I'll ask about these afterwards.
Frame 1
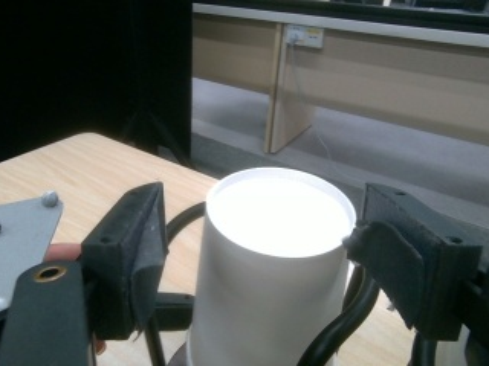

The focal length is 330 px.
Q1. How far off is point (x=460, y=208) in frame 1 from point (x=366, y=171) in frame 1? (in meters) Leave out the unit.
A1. 0.43

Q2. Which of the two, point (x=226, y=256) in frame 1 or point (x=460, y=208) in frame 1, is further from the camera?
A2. point (x=460, y=208) in frame 1

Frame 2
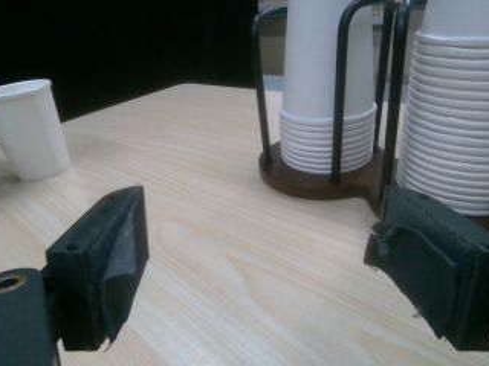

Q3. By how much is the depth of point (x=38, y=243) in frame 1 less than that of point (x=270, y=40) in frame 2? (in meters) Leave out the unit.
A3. 1.76

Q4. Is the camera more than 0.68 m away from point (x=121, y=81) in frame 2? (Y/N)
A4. Y.

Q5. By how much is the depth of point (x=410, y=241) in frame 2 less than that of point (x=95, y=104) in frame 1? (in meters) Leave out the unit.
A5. 1.21

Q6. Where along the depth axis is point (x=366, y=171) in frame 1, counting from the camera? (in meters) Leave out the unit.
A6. 1.69

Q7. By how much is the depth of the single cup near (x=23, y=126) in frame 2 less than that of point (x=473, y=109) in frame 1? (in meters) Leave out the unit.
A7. 0.90

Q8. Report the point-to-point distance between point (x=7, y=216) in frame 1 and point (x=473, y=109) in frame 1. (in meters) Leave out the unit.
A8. 1.44

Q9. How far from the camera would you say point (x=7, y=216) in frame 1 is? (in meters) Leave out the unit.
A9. 0.11

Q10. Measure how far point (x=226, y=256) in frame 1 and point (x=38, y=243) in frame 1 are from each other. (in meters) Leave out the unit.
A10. 0.06

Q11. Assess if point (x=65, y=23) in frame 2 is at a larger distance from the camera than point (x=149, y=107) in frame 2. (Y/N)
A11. Y.

